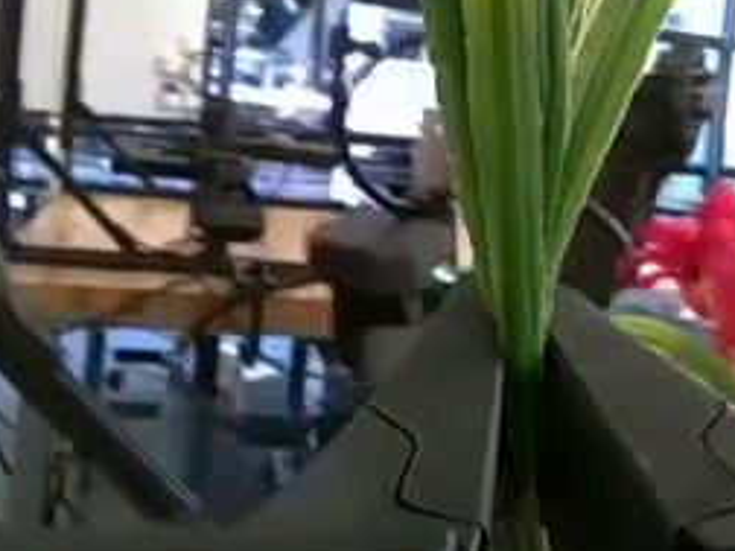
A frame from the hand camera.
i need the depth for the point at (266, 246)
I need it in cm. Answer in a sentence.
From the viewpoint of this photo, the point at (266, 246) is 173 cm away.
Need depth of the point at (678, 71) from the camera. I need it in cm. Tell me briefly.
The depth at the point at (678, 71) is 58 cm.
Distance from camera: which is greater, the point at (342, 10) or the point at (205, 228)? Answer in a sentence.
Depth comparison of the point at (342, 10) and the point at (205, 228): the farther is the point at (342, 10).
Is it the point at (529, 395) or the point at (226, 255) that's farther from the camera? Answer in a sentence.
Of the point at (529, 395) and the point at (226, 255), the one with the larger depth is the point at (226, 255).
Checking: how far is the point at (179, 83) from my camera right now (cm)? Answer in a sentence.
The z-distance from the camera to the point at (179, 83) is 422 cm.
